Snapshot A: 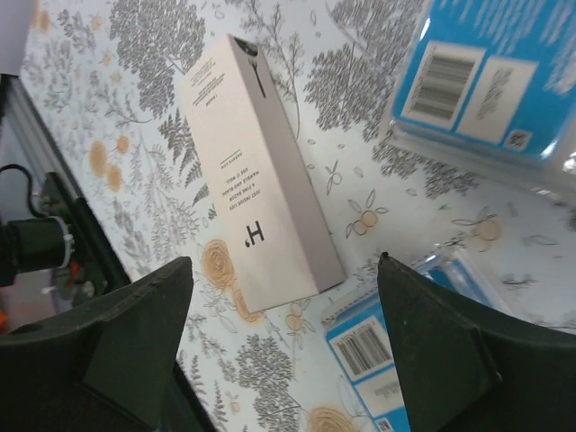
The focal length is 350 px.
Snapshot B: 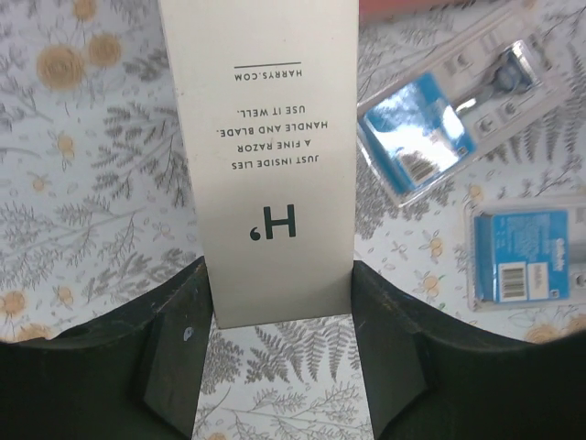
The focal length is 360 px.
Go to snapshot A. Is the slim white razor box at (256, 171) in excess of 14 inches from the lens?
No

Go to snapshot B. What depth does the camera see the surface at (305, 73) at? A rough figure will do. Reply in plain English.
I'd say 4 inches.

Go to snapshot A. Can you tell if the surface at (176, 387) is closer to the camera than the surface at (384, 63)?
No

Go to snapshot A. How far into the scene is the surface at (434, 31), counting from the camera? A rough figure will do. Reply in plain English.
Approximately 6 inches.

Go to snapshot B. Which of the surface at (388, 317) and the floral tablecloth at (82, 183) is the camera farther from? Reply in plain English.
the floral tablecloth at (82, 183)

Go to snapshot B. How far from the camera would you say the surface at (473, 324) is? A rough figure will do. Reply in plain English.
I'd estimate 13 inches.

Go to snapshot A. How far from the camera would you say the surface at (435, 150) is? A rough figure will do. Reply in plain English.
7 inches from the camera.

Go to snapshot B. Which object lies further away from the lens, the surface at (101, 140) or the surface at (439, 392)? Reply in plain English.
The surface at (101, 140) sits farther back.

